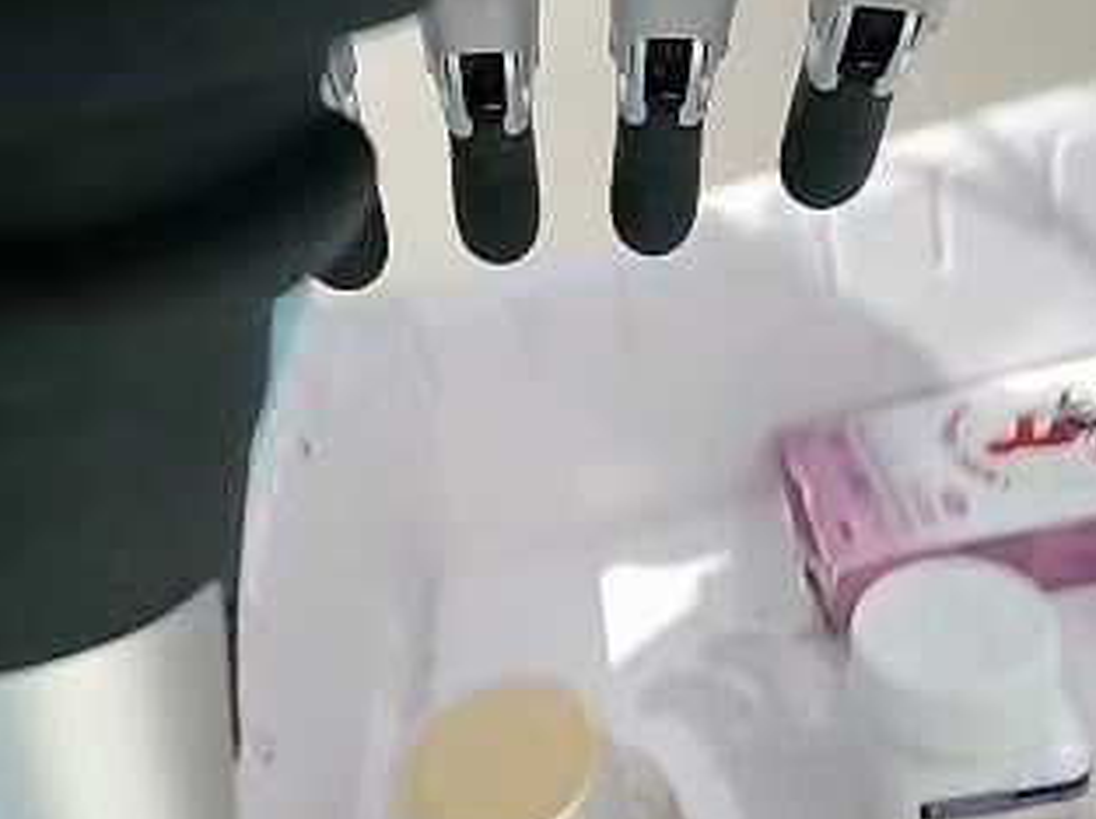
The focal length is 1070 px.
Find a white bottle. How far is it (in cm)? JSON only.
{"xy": [968, 729], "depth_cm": 19.5}
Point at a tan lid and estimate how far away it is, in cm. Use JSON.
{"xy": [498, 771], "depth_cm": 17.7}
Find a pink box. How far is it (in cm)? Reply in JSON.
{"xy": [1052, 474], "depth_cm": 29.5}
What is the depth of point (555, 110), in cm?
56.4
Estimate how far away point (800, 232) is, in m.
0.318
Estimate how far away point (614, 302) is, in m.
0.329
